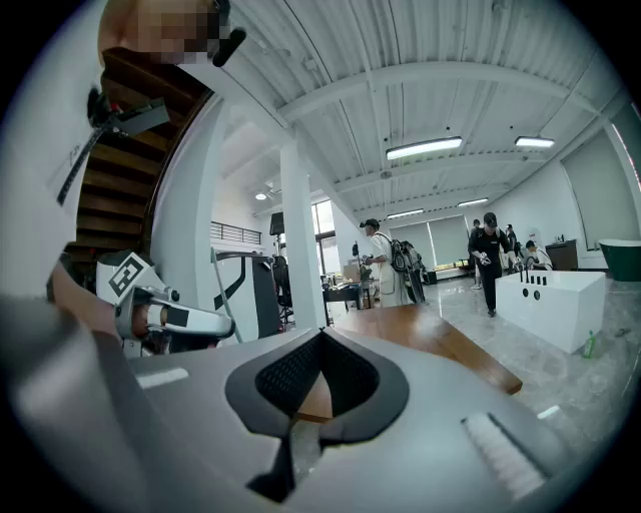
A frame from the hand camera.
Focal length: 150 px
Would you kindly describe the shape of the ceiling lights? Long, narrow rectangles
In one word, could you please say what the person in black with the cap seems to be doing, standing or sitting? Standing
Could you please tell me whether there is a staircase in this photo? Yes, there is a dark brown staircase on the left.
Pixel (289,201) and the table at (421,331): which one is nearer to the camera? the table at (421,331)
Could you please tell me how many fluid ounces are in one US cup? 8 fluid ounces
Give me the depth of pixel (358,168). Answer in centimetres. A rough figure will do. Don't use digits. two hundred sixty-two centimetres
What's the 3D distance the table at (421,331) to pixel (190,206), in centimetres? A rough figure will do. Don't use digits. one hundred forty-six centimetres
